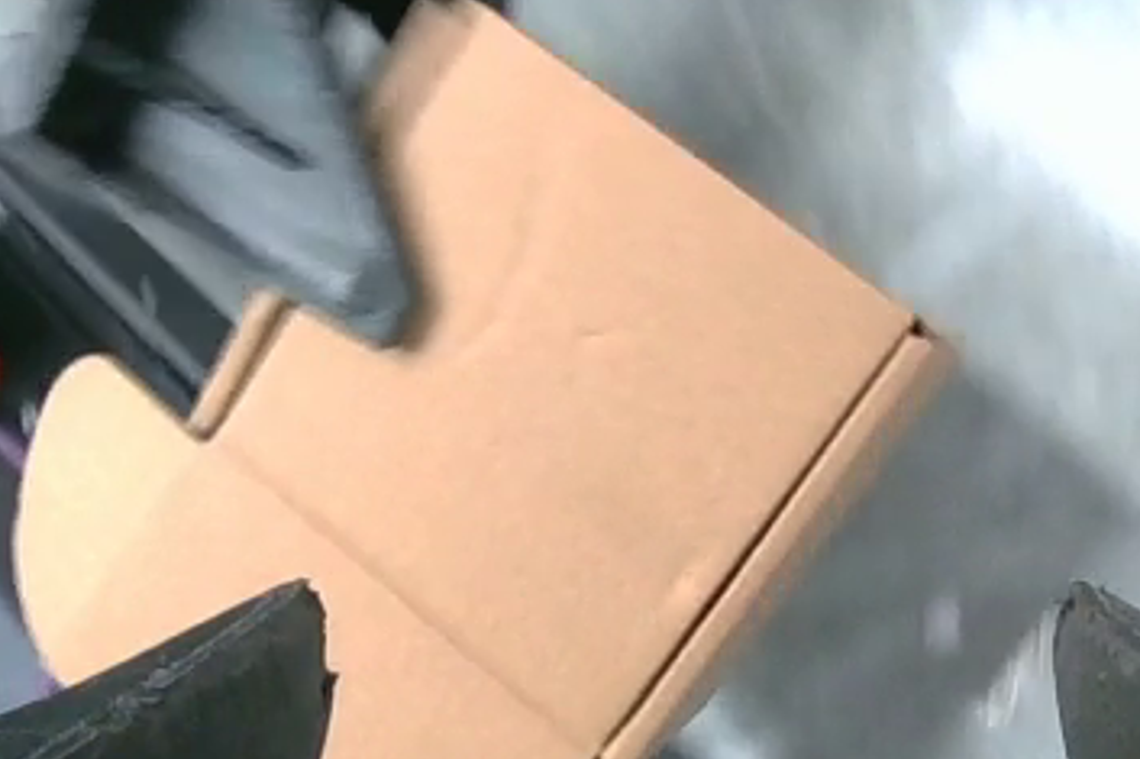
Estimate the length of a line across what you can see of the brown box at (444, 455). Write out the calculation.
Actual size ≈ 10.8 cm
Edges: (287, 304), (699, 700)
Size in the image = √((699 − 287)² + (700 − 304)²) = 571 px
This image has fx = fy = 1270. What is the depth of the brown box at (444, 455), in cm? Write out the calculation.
Depth = focal length × actual size ÷ size in the image = 1270 × 10.8 ÷ 571 = 24.0 cm
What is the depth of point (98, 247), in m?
0.507
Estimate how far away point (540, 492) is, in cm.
22.7
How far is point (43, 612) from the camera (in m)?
0.257
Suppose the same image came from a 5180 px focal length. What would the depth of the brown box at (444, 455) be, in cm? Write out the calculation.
Depth = focal length × actual size ÷ size in the image = 5180 × 10.8 ÷ 571 = 98.0 cm
